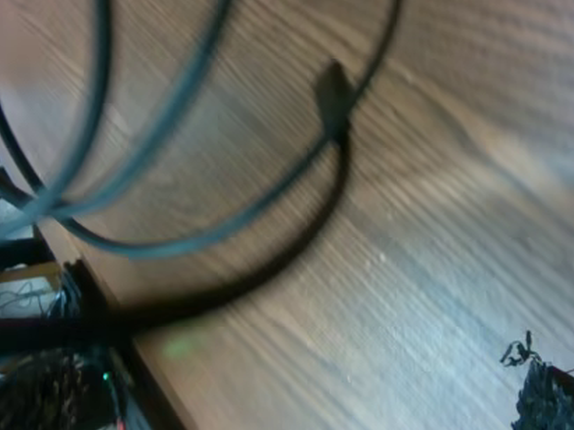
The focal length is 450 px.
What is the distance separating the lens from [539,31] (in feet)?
0.536

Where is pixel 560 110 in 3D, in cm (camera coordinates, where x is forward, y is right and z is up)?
(16.3, 10.1, 3.8)

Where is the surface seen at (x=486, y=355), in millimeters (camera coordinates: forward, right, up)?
(199, 90, -63)

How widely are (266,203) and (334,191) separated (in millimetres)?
56

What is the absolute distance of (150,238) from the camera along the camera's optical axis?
40.2cm

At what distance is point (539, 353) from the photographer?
182 millimetres

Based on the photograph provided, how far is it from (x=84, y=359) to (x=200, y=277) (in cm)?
16.6

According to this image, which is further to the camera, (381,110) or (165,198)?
(165,198)

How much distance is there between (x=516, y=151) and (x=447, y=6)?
0.067 m

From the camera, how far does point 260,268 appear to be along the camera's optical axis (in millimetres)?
302

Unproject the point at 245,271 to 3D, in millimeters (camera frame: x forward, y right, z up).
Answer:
(314, -29, -39)

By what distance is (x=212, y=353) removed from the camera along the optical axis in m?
0.361

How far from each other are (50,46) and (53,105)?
6.1 centimetres

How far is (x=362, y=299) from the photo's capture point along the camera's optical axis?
0.802 feet

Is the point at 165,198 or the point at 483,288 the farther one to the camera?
the point at 165,198

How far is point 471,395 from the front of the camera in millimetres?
207

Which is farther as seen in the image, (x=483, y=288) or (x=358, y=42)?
(x=358, y=42)

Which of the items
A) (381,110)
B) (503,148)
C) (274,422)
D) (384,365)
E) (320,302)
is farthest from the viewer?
(274,422)

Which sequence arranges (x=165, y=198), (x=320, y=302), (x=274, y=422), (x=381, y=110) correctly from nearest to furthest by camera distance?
1. (x=381, y=110)
2. (x=320, y=302)
3. (x=274, y=422)
4. (x=165, y=198)

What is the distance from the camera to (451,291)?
206 mm

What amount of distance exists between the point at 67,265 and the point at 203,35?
0.334 metres

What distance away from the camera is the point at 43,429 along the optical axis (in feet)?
0.275

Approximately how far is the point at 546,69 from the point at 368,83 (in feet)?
0.264
